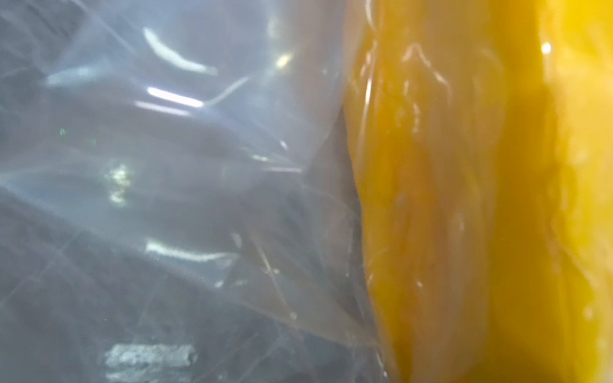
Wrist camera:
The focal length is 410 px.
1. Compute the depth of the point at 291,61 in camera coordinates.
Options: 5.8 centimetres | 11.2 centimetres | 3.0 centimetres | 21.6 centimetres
11.2 centimetres
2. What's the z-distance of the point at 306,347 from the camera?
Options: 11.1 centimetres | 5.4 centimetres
11.1 centimetres
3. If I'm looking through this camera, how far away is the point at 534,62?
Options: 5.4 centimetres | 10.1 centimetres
5.4 centimetres
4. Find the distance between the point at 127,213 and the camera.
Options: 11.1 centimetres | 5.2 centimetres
11.1 centimetres
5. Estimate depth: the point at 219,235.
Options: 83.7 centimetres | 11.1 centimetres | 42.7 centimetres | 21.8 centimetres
11.1 centimetres
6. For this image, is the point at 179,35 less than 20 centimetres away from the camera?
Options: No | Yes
Yes
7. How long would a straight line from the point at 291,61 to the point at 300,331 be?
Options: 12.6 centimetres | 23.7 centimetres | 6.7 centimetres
6.7 centimetres
